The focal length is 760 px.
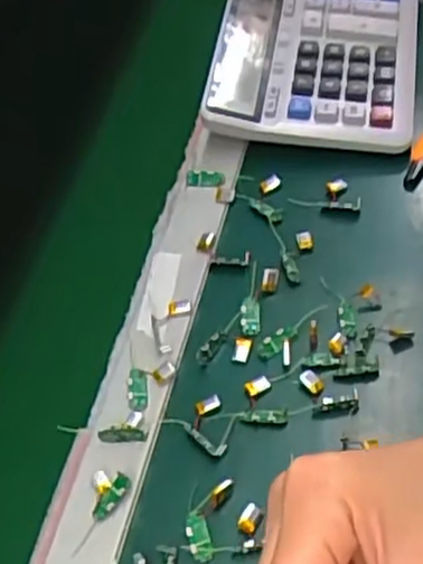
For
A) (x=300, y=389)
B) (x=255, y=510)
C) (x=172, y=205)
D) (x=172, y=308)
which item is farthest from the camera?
(x=172, y=205)

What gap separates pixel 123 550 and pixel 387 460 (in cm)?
23.3

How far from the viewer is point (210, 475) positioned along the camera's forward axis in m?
0.437

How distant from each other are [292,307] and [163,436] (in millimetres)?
123

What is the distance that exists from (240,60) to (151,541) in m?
0.506

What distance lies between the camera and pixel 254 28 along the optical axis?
0.734 meters

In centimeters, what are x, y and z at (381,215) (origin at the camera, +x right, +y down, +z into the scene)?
(12.0, -4.7, 53.0)

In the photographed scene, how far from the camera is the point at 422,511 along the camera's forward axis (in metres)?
0.219

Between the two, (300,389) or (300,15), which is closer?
(300,389)

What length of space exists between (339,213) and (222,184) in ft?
0.303

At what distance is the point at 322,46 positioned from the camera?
0.602 metres

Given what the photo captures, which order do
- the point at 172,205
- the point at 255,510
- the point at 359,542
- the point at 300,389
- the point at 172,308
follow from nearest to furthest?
the point at 359,542
the point at 255,510
the point at 300,389
the point at 172,308
the point at 172,205

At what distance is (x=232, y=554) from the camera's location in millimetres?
409

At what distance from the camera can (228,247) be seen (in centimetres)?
53.2

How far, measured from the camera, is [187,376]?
0.490 m

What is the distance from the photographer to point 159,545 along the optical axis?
0.418m

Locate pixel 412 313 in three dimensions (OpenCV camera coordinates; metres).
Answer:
(0.131, 0.021, 0.481)

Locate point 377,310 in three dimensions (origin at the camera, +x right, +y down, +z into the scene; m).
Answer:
(0.109, 0.019, 0.486)

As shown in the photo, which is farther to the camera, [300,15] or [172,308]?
[300,15]

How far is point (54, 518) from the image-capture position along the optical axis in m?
0.450

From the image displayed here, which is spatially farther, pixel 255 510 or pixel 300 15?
pixel 300 15

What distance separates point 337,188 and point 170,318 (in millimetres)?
153

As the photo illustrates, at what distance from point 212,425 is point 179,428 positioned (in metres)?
0.019
